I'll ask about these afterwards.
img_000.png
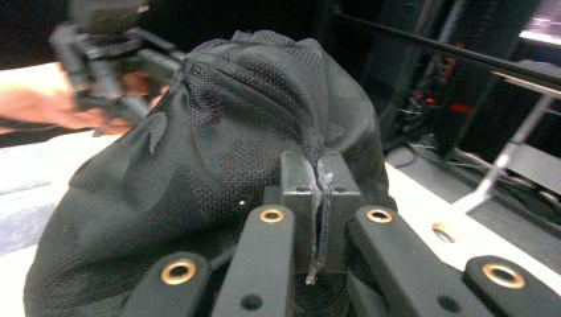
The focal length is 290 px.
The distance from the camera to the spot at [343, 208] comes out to 80 mm.
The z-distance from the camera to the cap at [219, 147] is 108 mm.
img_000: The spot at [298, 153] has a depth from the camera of 113 mm.
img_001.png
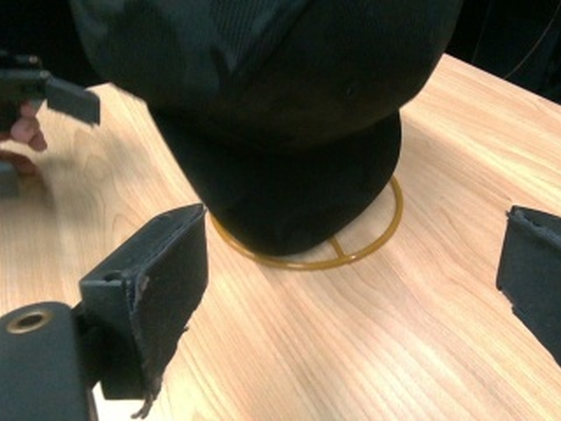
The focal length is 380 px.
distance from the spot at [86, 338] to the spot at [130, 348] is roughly 7 mm
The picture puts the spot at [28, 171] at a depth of 360 mm.
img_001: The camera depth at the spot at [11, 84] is 296 mm.
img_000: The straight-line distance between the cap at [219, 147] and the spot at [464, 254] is 501 mm.
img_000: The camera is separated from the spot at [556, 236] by 1483 mm.
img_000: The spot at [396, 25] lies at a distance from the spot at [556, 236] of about 1369 mm.
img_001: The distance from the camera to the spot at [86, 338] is 66 mm.
